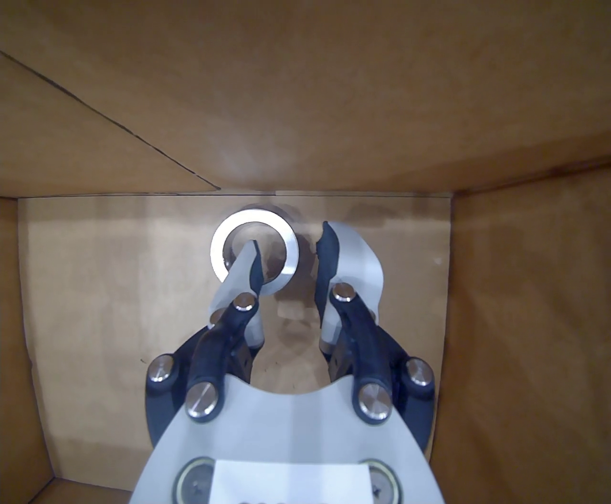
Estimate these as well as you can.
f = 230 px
Ranking pixel (x=217, y=309) and pixel (x=91, y=330) by depth, the farther comes out as pixel (x=91, y=330).
Seen from the camera, pixel (x=501, y=124) lies at a depth of five centimetres.
The range from the camera to pixel (x=232, y=64) is four centimetres.
Straight-line distance, pixel (x=217, y=309) to pixel (x=91, y=330): twelve centimetres.
Looking at pixel (x=518, y=326) and pixel (x=440, y=156), what sits nearer the lens is pixel (x=440, y=156).
The estimated distance from pixel (x=232, y=64) to pixel (x=518, y=326) is fourteen centimetres.
The segment joining pixel (x=440, y=156) and pixel (x=271, y=224) has a length of eight centimetres.
Pixel (x=271, y=224) appears at a camera distance of thirteen centimetres.
